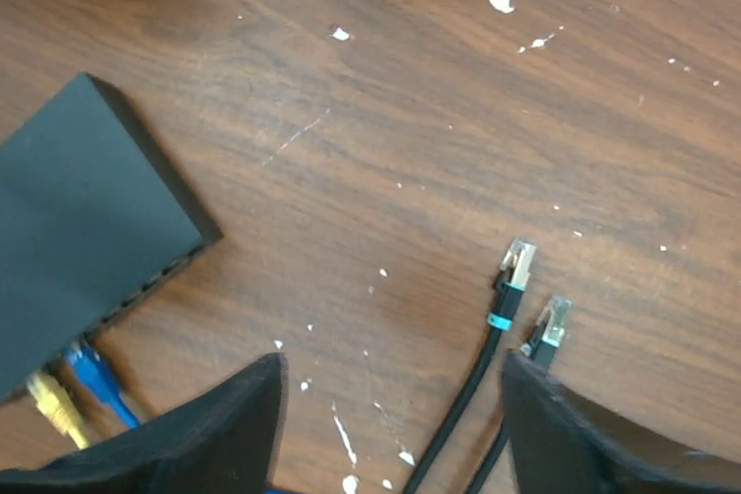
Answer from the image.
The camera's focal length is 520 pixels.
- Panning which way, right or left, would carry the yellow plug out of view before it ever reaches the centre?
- right
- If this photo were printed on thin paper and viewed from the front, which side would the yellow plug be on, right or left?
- left
